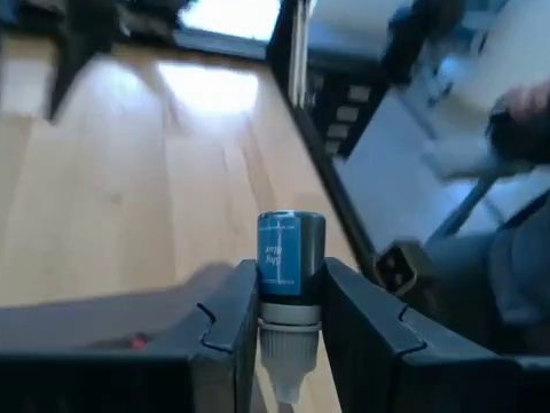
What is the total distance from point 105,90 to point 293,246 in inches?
18.44

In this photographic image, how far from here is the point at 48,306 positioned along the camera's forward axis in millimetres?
271

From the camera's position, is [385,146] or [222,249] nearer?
[222,249]

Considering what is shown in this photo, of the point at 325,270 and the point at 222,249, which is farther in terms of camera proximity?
the point at 222,249

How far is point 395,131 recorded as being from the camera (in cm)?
259.4

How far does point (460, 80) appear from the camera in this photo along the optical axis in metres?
3.340

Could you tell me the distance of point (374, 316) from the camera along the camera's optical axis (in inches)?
2.75

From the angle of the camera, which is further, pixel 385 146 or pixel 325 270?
pixel 385 146

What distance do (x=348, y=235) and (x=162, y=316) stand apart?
0.232m

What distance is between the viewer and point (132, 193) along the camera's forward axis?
0.373 metres

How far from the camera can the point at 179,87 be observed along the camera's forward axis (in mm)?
532

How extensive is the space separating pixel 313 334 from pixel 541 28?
3.549m

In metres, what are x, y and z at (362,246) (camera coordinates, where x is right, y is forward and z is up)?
(0.097, 0.423, -0.044)

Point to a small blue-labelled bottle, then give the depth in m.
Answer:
(290,273), 0.098 m

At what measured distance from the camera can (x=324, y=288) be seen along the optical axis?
0.307ft

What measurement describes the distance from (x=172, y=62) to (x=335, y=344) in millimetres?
579

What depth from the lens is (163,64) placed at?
1.836 ft

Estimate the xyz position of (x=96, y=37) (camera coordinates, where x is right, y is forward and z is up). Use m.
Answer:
(-0.116, 0.231, 0.110)
